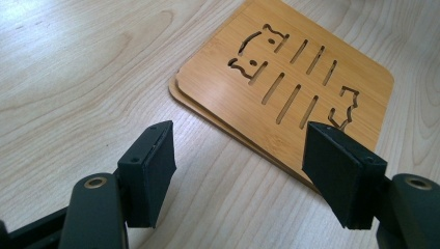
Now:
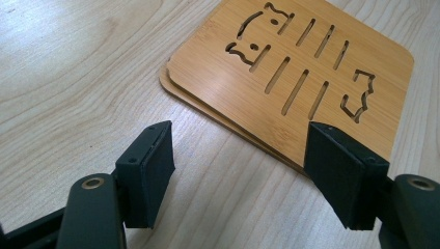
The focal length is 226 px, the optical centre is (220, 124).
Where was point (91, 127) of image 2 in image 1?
[107, 128]
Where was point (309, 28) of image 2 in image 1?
[302, 48]
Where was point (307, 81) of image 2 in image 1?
[299, 95]
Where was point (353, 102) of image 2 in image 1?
[339, 114]
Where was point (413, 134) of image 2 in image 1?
[392, 145]
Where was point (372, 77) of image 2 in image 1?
[356, 93]
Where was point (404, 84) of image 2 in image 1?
[384, 101]
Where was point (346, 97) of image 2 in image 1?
[333, 110]
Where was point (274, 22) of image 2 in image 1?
[271, 41]
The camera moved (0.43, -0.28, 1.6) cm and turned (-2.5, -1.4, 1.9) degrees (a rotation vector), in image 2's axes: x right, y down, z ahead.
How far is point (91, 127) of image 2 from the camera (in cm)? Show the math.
Match in image 1: (107, 128)
Lens distortion: small
Without the rotation = (107, 128) rotated by (2.5, 1.4, -1.9) degrees = (114, 122)
Shift in x = 114 - 91 = 23 px
Pixels from centre = 114 - 220 = -106 px
Depth = (focal length * move right - pixels from centre * move ahead) / shift = (226 * 0.43 - (-106) * 1.6) / 23 = (97.18 - (-169.6)) / 23 = 266.78 / 23 = 11.6 cm
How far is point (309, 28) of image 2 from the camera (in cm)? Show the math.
Match in image 1: (302, 48)
Lens distortion: small
Without the rotation = (302, 48) rotated by (2.5, 1.4, -1.9) degrees = (307, 33)
Shift in y = 33 - 28 = 5 px, too small to triangulate
Depth by eye: about 16.7 cm
